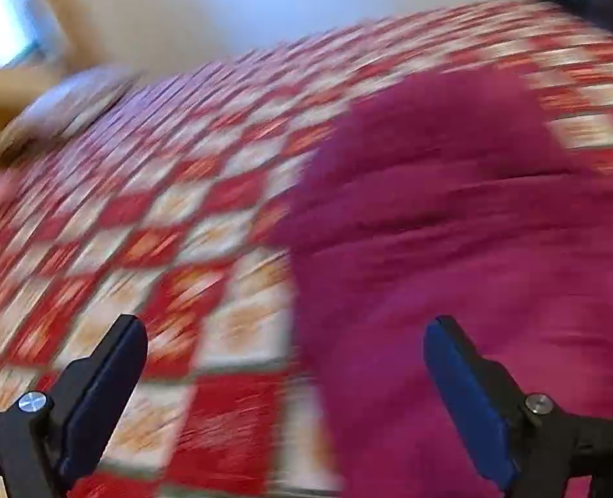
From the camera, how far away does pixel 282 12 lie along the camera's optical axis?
194.7 cm

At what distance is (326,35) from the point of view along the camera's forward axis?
4.089ft

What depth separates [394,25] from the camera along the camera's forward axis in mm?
1114

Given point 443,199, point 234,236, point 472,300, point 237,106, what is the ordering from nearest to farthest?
point 472,300, point 443,199, point 234,236, point 237,106

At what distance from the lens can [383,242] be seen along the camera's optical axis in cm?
21.9

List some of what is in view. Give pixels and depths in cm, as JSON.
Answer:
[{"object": "magenta garment", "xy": [488, 244], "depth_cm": 18.8}]

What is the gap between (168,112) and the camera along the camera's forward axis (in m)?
1.02

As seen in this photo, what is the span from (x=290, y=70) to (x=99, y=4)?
5.806 feet

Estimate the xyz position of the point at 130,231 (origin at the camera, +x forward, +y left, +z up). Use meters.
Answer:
(0.543, 0.255, 0.021)

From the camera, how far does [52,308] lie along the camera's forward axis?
1.451ft

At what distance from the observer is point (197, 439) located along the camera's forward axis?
271mm

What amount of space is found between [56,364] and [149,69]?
230.2 cm

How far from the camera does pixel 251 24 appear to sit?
1996 millimetres

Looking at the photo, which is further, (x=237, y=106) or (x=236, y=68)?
(x=236, y=68)

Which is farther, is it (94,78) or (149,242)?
(94,78)

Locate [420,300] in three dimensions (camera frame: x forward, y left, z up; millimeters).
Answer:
(190, -56, -26)

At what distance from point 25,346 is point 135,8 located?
7.408ft

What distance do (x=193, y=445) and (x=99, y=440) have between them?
0.22 m
